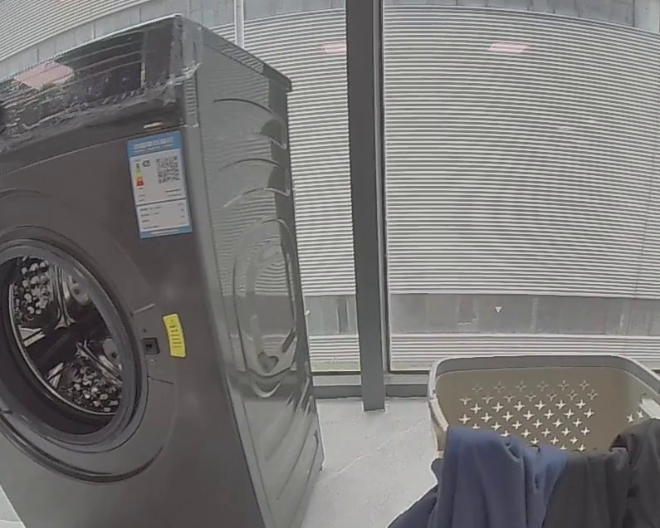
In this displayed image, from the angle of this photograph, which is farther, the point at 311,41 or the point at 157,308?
the point at 311,41

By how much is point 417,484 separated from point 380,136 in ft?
2.913

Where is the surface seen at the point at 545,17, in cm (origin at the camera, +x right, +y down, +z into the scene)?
(54.3, -72.1, 108.0)

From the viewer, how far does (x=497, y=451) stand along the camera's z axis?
429 mm

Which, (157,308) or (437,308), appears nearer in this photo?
(157,308)

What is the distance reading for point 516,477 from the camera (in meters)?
0.417

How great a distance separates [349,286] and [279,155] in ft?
1.937

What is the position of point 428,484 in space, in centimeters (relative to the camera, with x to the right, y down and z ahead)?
(21.4, 48.7, 85.8)

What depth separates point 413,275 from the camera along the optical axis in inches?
50.77

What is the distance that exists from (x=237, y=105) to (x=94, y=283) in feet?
0.983

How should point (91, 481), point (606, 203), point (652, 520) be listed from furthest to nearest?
point (606, 203) → point (91, 481) → point (652, 520)

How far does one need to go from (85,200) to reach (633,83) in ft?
4.365

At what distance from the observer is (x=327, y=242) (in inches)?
50.67

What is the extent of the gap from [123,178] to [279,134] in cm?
34.3

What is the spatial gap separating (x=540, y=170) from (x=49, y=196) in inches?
44.92

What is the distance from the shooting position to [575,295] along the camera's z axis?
1.203m

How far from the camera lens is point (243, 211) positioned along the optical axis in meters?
0.626

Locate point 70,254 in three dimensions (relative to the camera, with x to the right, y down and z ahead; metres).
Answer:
(-0.343, -0.029, 0.555)

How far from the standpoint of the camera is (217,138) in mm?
546

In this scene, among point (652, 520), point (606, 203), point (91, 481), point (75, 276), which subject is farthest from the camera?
point (606, 203)

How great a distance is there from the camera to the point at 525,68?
3.673 feet

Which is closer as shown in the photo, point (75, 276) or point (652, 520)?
point (652, 520)

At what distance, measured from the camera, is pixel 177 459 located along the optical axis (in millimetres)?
583
